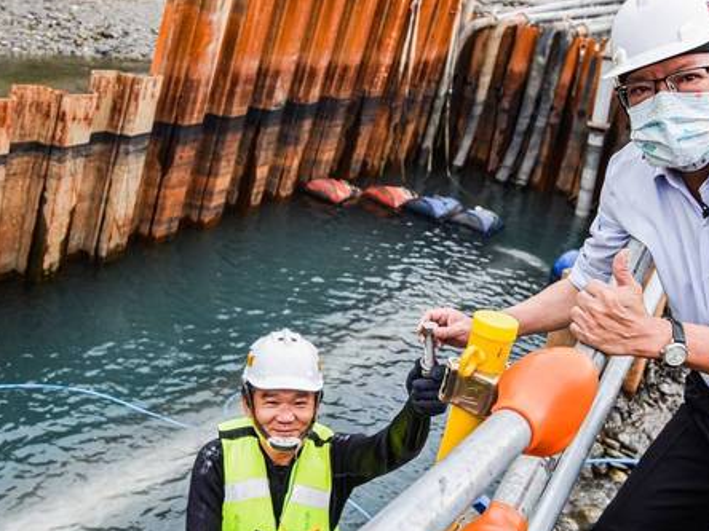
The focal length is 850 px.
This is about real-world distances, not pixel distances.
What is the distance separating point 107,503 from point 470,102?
1033cm

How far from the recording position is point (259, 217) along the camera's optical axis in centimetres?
1140

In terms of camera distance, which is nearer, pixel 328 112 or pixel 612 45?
pixel 612 45

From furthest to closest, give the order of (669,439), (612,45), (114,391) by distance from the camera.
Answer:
(114,391)
(669,439)
(612,45)

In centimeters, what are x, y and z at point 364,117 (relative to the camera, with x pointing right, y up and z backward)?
(17, 227, -1297)

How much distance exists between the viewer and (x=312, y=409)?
3.69 meters

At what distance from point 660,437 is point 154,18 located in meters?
17.2

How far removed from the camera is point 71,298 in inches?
343

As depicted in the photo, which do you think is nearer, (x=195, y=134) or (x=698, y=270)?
(x=698, y=270)

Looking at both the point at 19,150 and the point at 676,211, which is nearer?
the point at 676,211

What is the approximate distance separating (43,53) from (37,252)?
909 cm

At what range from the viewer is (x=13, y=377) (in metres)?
7.47

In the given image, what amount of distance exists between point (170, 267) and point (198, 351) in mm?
1715

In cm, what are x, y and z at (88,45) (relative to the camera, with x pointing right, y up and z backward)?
(-523, 435, -1707)

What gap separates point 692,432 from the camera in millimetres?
2968

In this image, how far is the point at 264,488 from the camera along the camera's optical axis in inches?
141

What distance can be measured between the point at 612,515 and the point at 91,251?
24.0ft

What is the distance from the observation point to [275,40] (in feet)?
34.6

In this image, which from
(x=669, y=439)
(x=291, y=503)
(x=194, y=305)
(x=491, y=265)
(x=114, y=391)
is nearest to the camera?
(x=669, y=439)

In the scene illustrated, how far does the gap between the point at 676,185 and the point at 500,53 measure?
1210 cm

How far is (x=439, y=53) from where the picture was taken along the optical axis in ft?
45.7

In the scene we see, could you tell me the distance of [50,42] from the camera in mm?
16645

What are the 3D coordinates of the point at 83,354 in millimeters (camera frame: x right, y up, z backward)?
(-2473, -819, -7954)
